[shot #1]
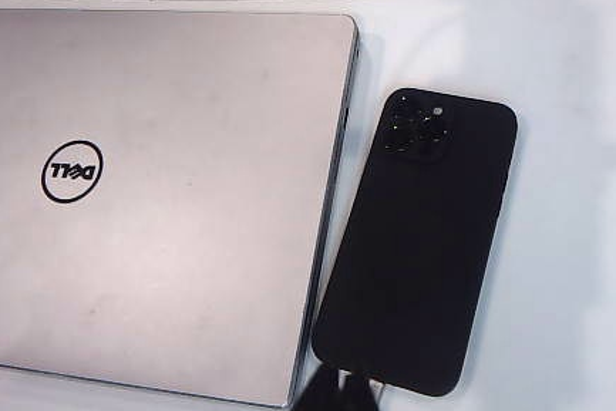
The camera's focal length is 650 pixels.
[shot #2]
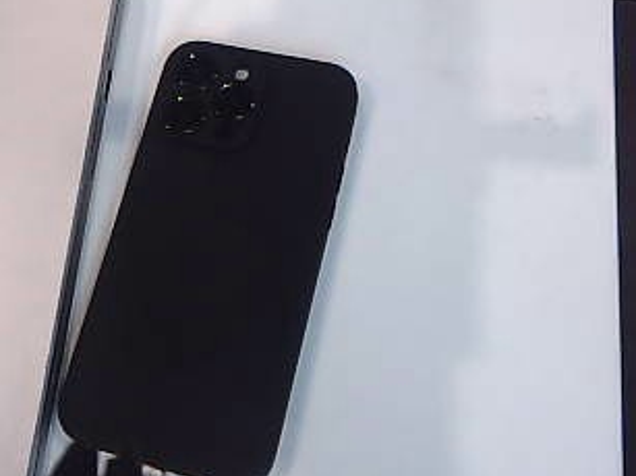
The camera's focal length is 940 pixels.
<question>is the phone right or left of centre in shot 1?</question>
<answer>right</answer>
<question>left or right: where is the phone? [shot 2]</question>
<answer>left</answer>
